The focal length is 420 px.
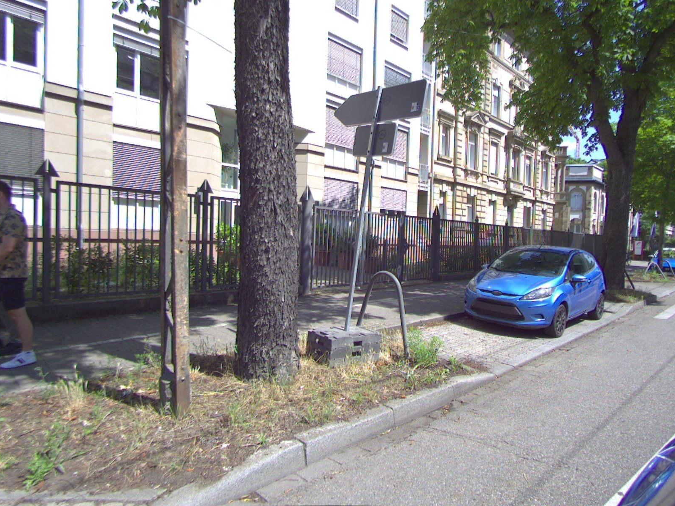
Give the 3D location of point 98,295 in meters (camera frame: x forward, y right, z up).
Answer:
(8.17, -4.68, -0.80)

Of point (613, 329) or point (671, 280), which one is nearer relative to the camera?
point (613, 329)

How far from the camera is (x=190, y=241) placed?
3.05m

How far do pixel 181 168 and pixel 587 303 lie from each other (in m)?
7.82

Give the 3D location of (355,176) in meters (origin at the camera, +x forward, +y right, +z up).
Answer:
(18.93, 0.81, 3.34)

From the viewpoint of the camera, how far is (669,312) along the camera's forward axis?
9665mm

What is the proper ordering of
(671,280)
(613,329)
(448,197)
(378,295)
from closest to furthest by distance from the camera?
(613,329) < (378,295) < (671,280) < (448,197)

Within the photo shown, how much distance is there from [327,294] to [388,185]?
12.2 m

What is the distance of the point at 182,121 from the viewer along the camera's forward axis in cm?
295

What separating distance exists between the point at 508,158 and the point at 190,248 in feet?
100

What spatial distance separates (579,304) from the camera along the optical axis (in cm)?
757

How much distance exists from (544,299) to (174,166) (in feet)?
20.1

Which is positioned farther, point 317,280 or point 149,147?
point 149,147

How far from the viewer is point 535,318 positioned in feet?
22.6

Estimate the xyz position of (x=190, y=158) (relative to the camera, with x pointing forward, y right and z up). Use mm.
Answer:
(2999, -1060, 655)

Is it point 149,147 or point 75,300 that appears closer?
point 75,300

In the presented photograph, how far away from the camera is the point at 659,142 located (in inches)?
694

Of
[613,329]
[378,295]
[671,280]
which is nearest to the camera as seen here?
[613,329]

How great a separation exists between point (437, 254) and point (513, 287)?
6.19 m

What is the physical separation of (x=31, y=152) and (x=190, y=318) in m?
7.66

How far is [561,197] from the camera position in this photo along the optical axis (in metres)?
36.5

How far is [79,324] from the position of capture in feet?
19.7

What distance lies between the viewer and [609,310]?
9.78 meters
